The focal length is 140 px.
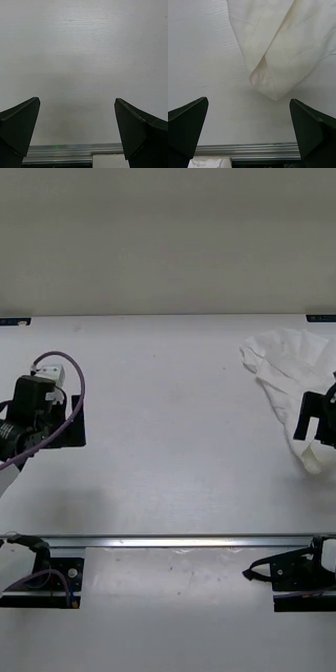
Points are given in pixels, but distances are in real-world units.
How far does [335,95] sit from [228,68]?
0.211 m

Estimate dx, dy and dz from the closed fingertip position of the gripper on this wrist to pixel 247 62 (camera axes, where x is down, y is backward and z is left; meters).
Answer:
(-0.056, -0.086, 0.003)

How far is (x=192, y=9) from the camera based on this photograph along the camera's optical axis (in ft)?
0.800

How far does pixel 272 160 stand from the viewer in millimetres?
320

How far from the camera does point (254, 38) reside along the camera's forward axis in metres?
0.228

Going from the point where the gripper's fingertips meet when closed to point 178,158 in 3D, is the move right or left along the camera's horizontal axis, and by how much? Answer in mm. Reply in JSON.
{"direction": "left", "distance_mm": 46}

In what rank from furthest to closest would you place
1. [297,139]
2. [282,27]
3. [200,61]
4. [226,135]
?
[226,135] → [200,61] → [282,27] → [297,139]

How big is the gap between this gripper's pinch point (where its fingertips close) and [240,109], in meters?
0.155

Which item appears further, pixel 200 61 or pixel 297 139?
pixel 200 61

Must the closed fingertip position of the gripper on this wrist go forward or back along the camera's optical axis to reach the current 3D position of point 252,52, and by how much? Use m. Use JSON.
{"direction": "forward", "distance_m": 0.080}

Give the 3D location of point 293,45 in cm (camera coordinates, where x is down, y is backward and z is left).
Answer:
(-6.1, -21.7, -6.6)

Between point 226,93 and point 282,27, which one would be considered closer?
point 282,27

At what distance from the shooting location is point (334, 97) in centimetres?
25.6

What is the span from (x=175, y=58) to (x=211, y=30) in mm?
98

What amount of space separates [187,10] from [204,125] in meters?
0.248

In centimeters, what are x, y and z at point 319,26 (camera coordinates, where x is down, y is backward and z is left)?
(-8.8, -20.8, -10.4)

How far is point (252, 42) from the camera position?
22.9 cm

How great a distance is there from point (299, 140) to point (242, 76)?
0.586 feet

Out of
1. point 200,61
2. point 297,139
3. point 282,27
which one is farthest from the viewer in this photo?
point 200,61

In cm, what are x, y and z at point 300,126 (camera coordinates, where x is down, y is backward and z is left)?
(3.6, -11.4, -4.1)

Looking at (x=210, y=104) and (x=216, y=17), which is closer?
(x=216, y=17)

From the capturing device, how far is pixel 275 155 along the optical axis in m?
0.327

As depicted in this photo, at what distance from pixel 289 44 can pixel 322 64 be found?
2.93 inches

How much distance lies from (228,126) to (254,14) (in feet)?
0.792

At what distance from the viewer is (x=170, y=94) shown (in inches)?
12.43

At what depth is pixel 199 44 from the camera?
26.4cm

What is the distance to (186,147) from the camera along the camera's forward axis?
104 millimetres
